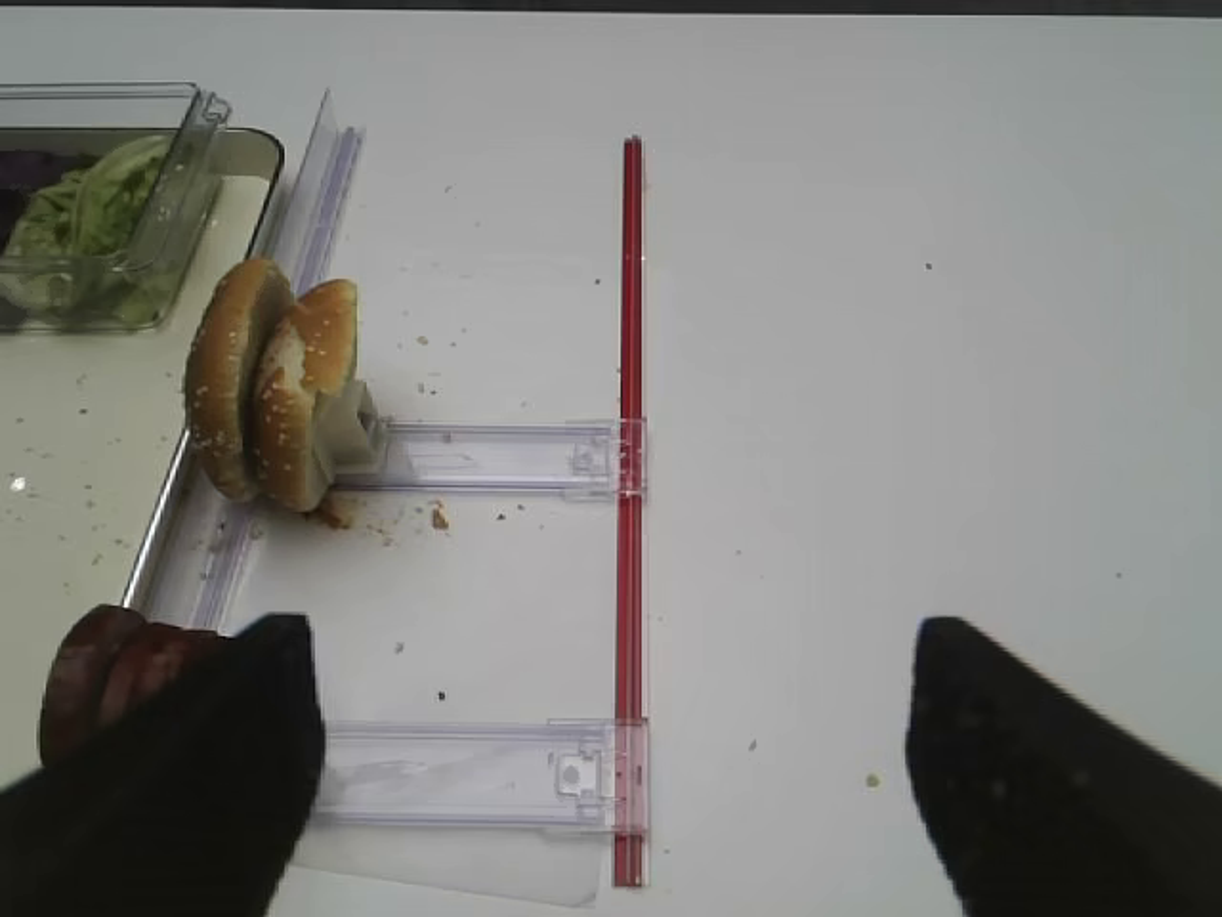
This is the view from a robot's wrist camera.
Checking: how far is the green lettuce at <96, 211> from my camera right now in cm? 47.2 cm
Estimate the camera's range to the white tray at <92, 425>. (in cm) 41.9 cm
